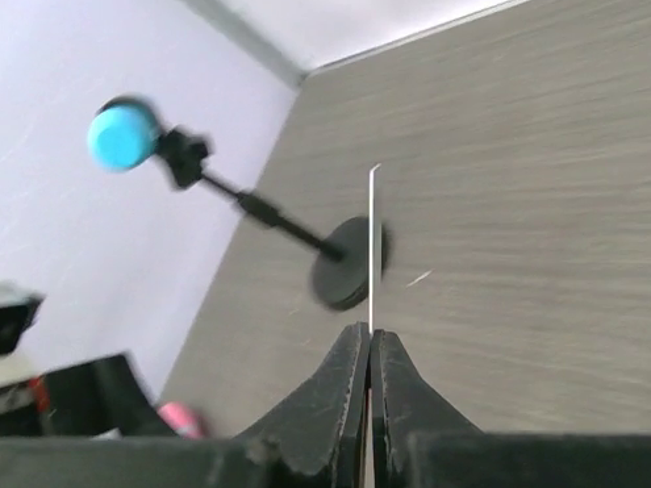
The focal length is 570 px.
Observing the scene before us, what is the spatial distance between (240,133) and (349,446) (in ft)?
3.002

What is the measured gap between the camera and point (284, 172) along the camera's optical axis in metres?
0.854

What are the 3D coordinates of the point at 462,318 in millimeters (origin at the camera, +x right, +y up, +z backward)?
(117, -64, -473)

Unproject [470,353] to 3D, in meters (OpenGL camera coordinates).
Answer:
(0.118, -0.089, -0.449)

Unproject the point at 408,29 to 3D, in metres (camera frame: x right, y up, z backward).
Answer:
(0.114, 0.289, -0.776)

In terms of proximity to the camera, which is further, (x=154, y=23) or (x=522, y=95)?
(x=154, y=23)

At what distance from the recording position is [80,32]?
2.679ft

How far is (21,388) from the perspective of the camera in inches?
13.72

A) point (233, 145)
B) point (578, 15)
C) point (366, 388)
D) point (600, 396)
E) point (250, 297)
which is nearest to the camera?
point (366, 388)

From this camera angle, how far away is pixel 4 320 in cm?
34.7

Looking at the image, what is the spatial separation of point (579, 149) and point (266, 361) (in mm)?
409

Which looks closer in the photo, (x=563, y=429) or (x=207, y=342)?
(x=563, y=429)

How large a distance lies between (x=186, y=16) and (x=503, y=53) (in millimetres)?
517

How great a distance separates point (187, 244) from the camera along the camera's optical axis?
910 mm

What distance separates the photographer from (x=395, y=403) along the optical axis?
0.291ft

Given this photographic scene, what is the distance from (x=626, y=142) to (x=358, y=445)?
434 mm

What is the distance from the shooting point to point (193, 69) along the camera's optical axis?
0.908 metres

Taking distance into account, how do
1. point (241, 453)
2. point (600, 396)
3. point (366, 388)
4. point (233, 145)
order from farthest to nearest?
1. point (233, 145)
2. point (600, 396)
3. point (366, 388)
4. point (241, 453)

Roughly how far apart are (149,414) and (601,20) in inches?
19.92

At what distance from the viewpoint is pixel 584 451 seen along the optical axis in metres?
0.031

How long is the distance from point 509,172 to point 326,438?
1.562 feet

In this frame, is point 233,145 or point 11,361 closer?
point 11,361

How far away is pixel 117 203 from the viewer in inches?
33.50
